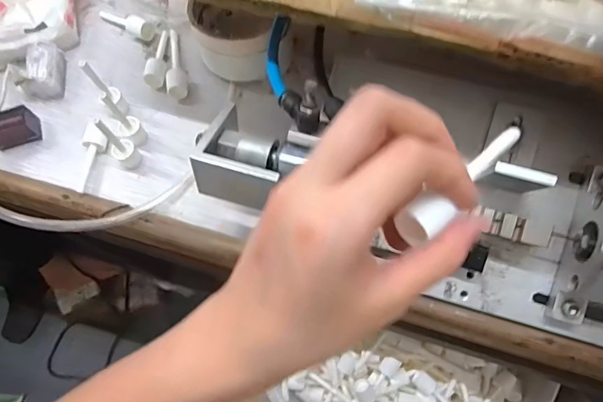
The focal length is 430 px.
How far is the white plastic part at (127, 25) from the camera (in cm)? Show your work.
Edge pixels: (99, 10), (154, 38)
Actual size ≈ 6.0 cm
Size in the image = √((154 - 99)² + (38 - 10)²) = 62 px
Depth = focal length · actual size / size in the image = 430 · 6.0 / 62 = 41.6 cm
